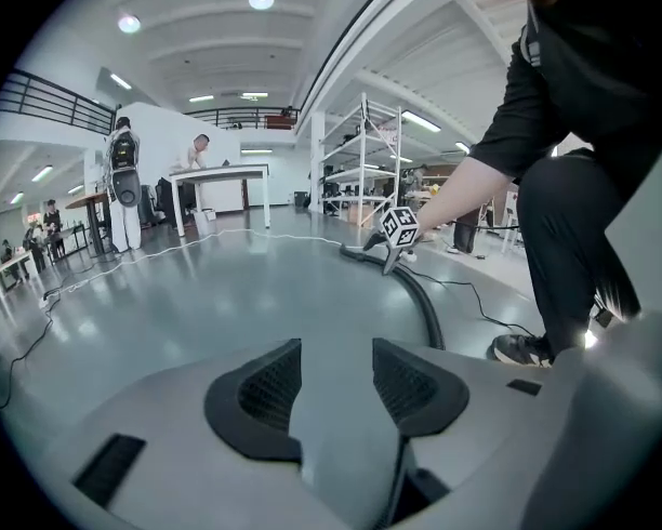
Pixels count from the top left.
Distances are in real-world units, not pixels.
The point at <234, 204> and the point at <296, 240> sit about 3.57 metres from each other.
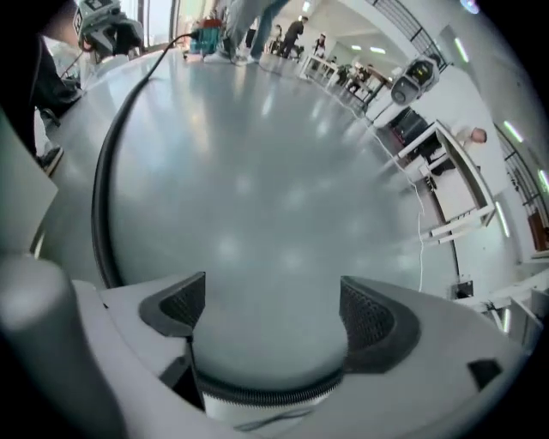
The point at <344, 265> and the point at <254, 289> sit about 0.24 metres from each other.
